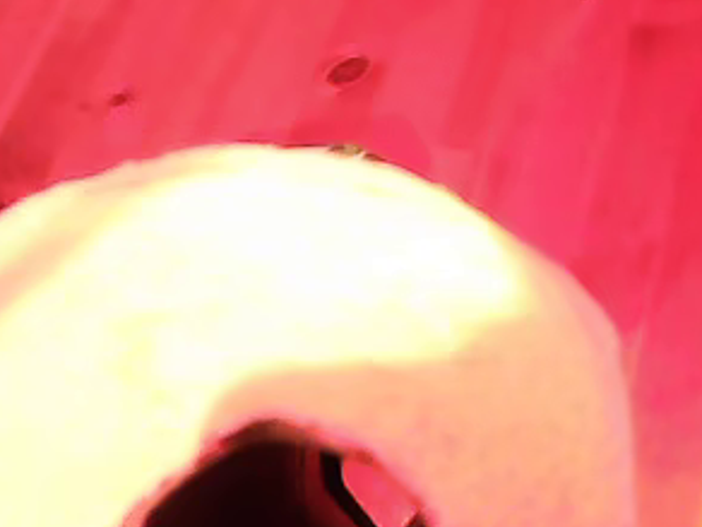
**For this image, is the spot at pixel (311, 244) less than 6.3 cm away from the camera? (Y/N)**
N

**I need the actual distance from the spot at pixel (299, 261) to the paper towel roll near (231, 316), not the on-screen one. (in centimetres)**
1.0

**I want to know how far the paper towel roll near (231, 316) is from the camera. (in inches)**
5.2

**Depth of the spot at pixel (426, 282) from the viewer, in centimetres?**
12.6

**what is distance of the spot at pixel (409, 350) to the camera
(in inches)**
4.9

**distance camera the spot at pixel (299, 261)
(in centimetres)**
13.2

